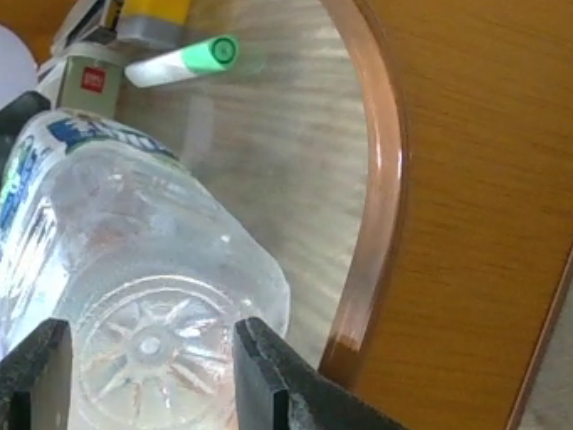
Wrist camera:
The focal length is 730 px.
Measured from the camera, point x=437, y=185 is 0.127 m away.
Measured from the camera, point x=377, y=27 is 0.116 m away.
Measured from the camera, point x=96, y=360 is 0.166 m away.
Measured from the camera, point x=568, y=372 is 0.139 m away.
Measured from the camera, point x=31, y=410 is 0.095 m away.
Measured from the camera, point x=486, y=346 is 0.138 m away.
